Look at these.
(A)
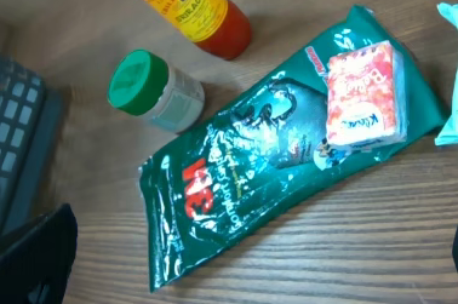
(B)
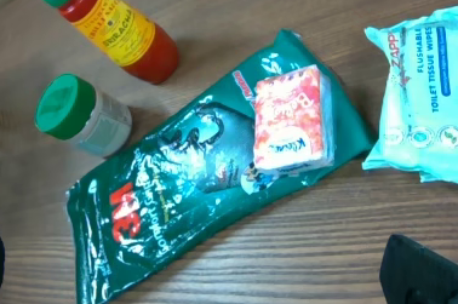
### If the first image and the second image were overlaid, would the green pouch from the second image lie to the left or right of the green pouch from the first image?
left

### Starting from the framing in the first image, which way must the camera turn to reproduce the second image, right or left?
right

